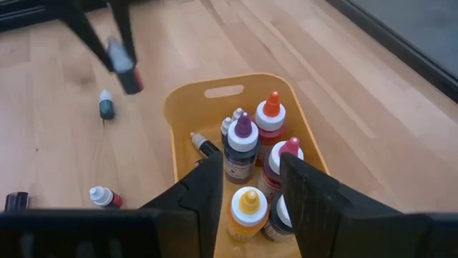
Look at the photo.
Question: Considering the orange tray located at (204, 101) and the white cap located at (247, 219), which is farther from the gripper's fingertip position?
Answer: the orange tray

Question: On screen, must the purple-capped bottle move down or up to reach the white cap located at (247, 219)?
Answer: down

